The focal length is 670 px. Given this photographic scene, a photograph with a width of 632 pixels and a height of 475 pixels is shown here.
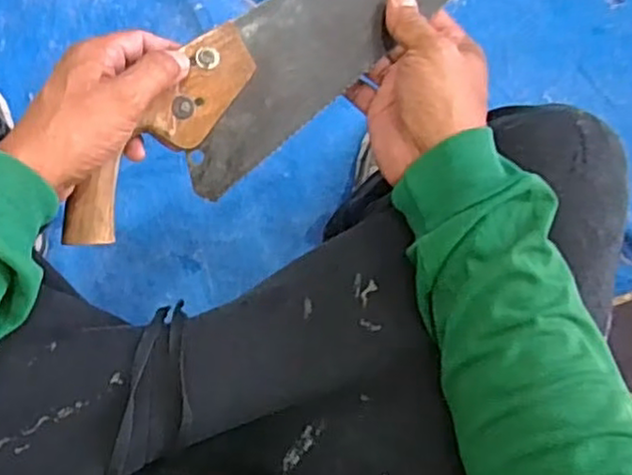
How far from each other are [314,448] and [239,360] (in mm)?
78

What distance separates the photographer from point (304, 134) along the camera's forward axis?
3.148ft

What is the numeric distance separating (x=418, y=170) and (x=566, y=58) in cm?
70.1

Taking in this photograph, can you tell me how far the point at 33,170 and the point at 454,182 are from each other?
0.822ft

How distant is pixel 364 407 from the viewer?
0.45 m

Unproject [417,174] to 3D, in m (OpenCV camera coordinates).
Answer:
(0.060, -0.040, 0.428)

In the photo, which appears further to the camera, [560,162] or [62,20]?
[62,20]

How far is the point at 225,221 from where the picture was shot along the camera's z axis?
0.93 meters

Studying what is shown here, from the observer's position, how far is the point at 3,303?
39.4 cm

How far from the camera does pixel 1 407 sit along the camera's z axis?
394 millimetres

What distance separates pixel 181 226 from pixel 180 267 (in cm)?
5.6

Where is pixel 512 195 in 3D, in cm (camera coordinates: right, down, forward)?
(11.0, -2.5, 40.7)

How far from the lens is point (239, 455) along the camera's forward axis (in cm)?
45.2

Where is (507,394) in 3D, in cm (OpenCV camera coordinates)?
(10.1, 8.5, 38.8)

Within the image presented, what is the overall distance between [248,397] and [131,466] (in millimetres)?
85

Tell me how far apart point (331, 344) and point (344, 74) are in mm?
191

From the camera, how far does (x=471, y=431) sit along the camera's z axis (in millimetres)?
404

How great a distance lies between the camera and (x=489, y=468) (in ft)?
1.28

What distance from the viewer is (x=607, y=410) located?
0.38 metres
